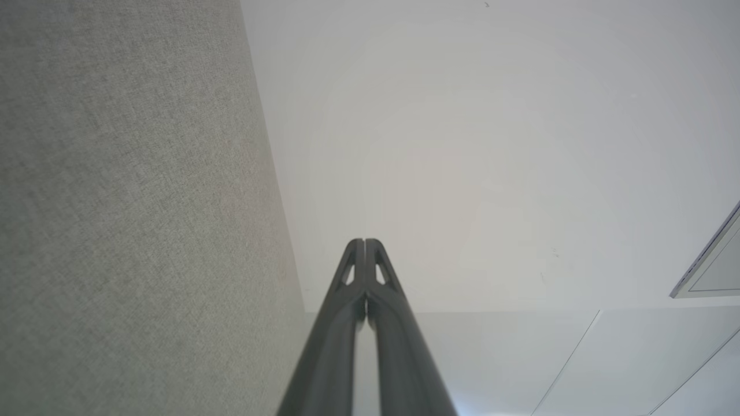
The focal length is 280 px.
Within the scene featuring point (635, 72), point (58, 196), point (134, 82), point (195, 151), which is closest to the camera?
point (58, 196)

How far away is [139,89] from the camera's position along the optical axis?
0.536 ft

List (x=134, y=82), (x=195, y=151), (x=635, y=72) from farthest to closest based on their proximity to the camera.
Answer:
(x=635, y=72), (x=195, y=151), (x=134, y=82)

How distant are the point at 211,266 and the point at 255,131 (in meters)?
0.171

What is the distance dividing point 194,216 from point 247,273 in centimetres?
10.7

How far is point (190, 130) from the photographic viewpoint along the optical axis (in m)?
0.210

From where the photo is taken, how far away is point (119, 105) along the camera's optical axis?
15.0cm

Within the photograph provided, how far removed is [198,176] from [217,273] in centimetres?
8.5

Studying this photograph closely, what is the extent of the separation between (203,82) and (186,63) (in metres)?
0.022

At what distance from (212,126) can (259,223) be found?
0.417 ft

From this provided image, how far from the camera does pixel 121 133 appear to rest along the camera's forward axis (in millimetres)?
152

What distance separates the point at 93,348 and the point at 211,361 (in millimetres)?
114

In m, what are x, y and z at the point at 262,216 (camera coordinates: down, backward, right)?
(0.024, -0.340, -0.130)

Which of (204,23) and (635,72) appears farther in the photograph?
(635,72)

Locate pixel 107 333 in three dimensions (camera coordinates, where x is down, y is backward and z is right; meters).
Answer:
(0.072, -0.141, -0.137)

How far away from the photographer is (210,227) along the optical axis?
23.0 centimetres

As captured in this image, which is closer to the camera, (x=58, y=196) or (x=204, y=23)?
(x=58, y=196)

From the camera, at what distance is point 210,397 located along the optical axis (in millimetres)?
228

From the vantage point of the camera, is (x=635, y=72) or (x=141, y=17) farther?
(x=635, y=72)

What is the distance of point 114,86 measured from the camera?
0.147m

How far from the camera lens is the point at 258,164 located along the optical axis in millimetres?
332

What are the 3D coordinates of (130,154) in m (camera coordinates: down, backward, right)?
(-0.024, -0.157, -0.137)

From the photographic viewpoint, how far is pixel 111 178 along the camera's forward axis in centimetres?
14.5
